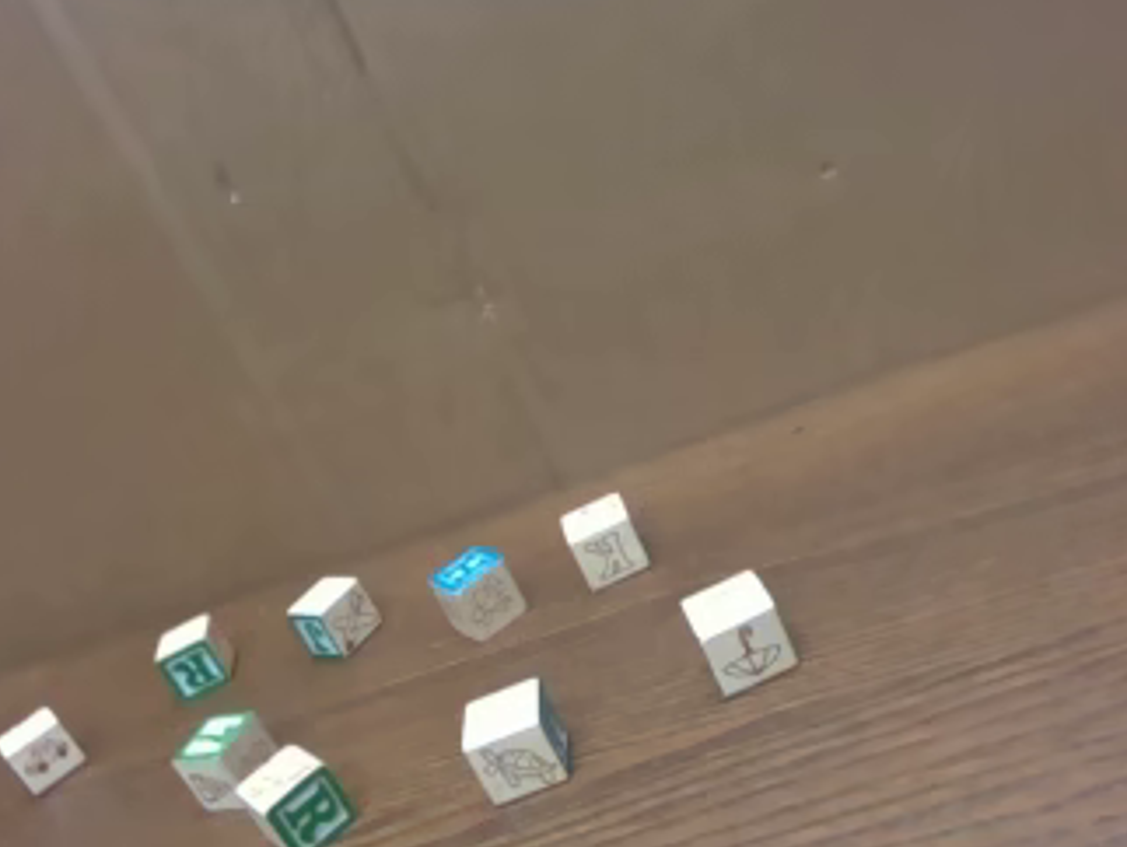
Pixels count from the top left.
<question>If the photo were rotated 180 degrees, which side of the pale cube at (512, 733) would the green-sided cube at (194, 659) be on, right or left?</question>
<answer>Right</answer>
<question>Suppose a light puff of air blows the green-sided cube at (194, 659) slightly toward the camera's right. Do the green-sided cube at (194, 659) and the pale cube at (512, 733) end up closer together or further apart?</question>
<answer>Closer together</answer>
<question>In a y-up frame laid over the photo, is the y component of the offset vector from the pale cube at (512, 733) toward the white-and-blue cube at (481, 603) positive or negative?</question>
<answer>Positive</answer>
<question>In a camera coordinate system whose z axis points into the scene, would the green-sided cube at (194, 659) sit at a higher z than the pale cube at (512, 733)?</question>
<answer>Yes</answer>
